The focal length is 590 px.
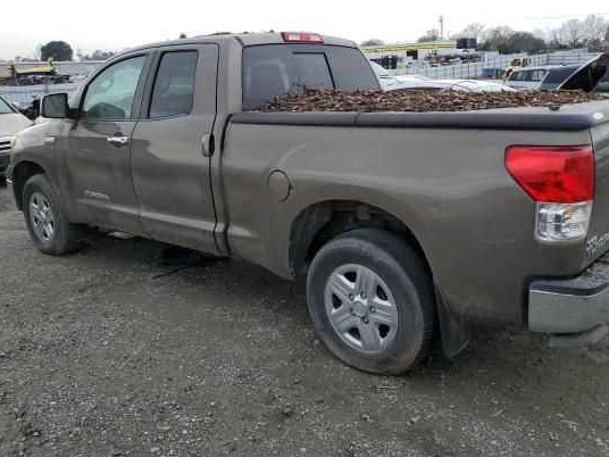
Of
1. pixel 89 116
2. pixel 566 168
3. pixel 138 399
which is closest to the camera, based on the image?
pixel 566 168

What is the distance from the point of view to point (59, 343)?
157 inches

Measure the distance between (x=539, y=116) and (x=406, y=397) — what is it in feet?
5.30

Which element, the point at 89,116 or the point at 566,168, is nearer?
the point at 566,168

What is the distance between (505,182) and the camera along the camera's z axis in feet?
8.34

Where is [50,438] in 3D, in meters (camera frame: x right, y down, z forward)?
(-1.25, 1.04, 2.97)

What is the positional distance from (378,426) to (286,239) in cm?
122

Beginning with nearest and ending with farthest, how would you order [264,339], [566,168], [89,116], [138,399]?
1. [566,168]
2. [138,399]
3. [264,339]
4. [89,116]

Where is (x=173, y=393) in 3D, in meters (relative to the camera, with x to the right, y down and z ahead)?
(-0.73, 0.92, 3.32)

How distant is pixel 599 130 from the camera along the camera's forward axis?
2.53 meters

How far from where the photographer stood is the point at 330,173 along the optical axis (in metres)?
3.18

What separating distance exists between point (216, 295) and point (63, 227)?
1869 millimetres

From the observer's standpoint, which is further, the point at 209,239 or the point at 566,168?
the point at 209,239

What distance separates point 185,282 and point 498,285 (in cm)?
299

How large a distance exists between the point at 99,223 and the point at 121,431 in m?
2.53

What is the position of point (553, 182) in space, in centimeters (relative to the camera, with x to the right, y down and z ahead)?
(104, -19, 244)

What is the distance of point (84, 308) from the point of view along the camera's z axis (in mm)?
4553

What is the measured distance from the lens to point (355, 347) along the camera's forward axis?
340 cm

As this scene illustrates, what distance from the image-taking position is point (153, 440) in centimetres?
292

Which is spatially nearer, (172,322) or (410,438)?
(410,438)

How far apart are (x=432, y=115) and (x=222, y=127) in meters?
1.55

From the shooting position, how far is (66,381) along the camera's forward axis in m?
3.50

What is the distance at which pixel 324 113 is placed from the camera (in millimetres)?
3253
